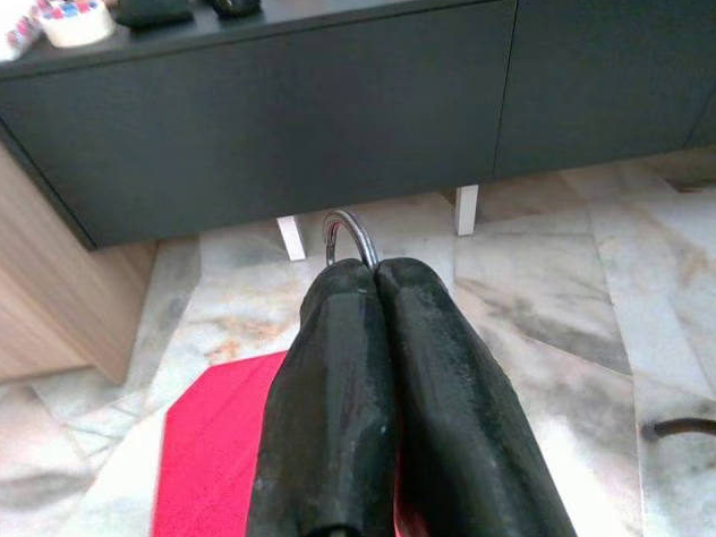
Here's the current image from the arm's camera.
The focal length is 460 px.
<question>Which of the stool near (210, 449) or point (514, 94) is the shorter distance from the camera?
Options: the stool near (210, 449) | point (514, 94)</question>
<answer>the stool near (210, 449)</answer>
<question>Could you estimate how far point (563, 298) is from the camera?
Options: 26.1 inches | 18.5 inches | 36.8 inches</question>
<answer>36.8 inches</answer>
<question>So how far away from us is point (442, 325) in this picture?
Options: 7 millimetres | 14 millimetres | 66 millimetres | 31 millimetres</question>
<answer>66 millimetres</answer>
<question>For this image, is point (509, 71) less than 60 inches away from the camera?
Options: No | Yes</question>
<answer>Yes</answer>
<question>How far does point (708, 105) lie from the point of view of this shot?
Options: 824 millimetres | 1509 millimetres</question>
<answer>824 millimetres</answer>
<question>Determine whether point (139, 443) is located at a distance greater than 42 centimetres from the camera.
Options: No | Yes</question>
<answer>Yes</answer>
